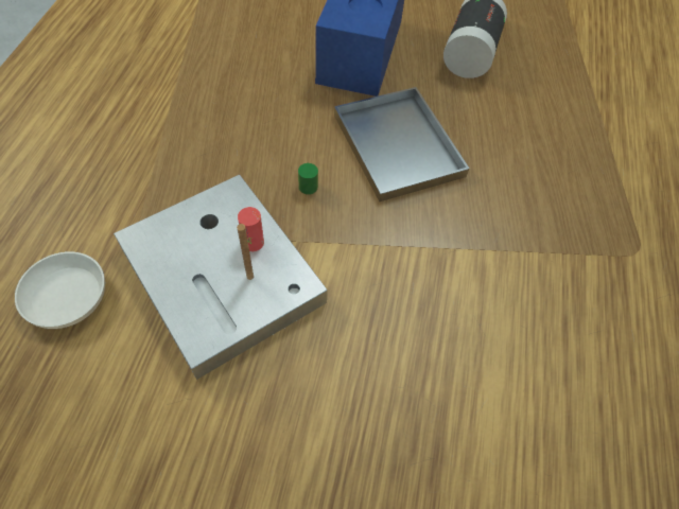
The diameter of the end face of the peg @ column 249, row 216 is 1.7cm.
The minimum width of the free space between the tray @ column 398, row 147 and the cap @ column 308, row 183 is 4.5cm.
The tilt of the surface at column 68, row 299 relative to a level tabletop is 0°.
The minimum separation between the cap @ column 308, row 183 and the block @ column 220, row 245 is 4.2cm.
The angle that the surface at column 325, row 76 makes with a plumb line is 0°.
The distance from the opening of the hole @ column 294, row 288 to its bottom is 0.7cm.
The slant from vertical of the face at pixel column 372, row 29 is 90°.
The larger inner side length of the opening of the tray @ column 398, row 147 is 10.9cm.
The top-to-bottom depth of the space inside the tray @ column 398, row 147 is 1.0cm.
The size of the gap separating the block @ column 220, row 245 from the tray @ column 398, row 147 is 9.5cm.
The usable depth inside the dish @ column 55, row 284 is 1.2cm.
